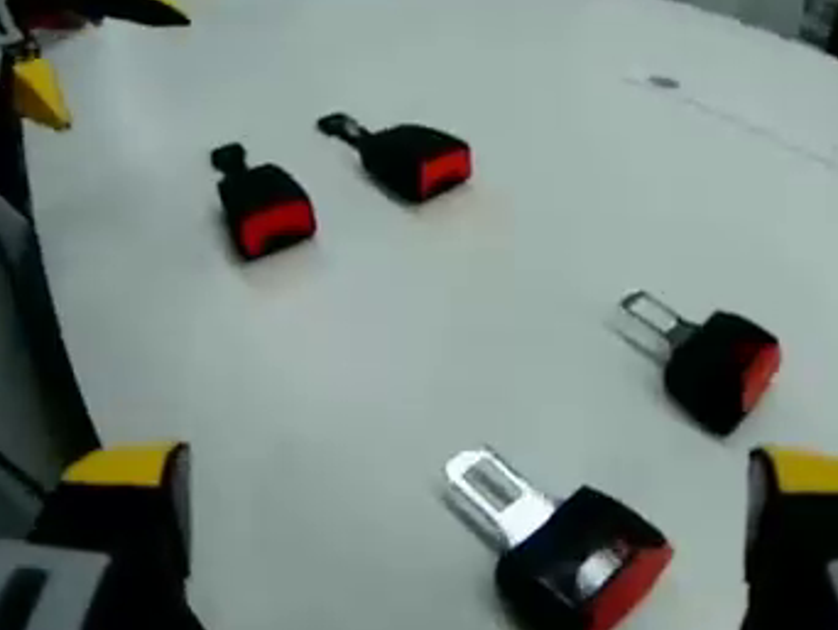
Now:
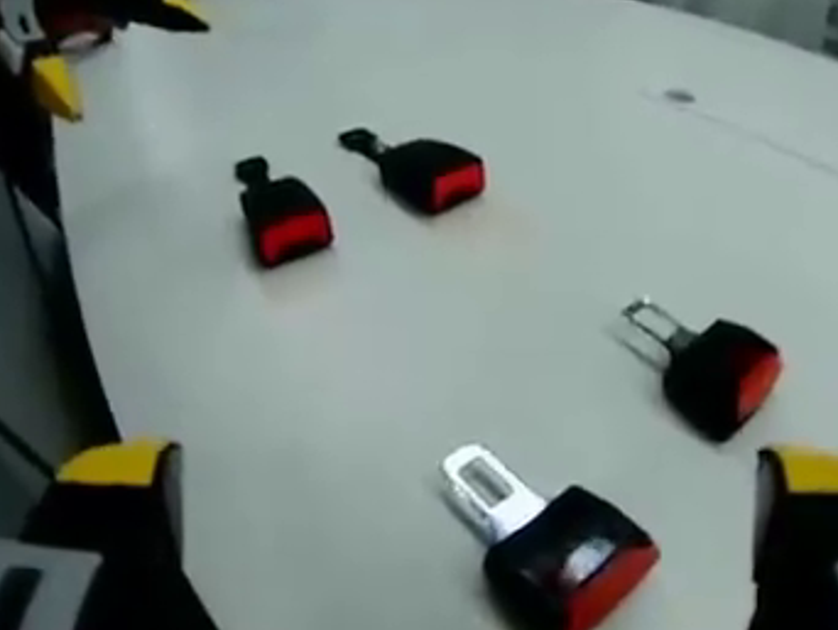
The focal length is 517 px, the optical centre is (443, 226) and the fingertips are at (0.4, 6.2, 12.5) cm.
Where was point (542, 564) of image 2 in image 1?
[558, 570]
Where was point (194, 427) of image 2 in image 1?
[183, 429]
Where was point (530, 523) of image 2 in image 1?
[542, 527]
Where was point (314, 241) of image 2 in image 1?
[297, 231]
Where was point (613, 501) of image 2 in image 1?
[626, 502]
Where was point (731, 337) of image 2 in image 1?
[730, 328]
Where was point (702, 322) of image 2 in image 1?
[700, 313]
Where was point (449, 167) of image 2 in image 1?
[435, 153]
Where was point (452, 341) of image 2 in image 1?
[445, 335]
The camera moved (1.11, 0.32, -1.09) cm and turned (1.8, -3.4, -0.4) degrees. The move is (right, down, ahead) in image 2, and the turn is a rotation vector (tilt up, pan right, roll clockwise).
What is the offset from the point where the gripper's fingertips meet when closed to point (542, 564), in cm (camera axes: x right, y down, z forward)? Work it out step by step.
Same point in image 1: (558, 570)
Lens distortion: too large to triangulate
Depth by eye: about 13.9 cm
Right of the camera: about 3.2 cm
Down from the camera: about 10.9 cm
From the fingertips = (right, down, depth) - fingertips = (3.2, 10.9, 13.9) - (0.4, 6.2, 12.5) = (2.8, 4.7, 1.4) cm
Between the fingers? no
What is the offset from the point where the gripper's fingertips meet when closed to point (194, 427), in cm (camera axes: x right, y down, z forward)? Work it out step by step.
Same point in image 1: (183, 429)
Lens distortion: too large to triangulate
Depth by eye: about 21.2 cm
Right of the camera: about -11.8 cm
Down from the camera: about 9.6 cm
From the fingertips = (right, down, depth) - fingertips = (-11.8, 9.6, 21.2) - (0.4, 6.2, 12.5) = (-12.2, 3.4, 8.7) cm
Between the fingers? no
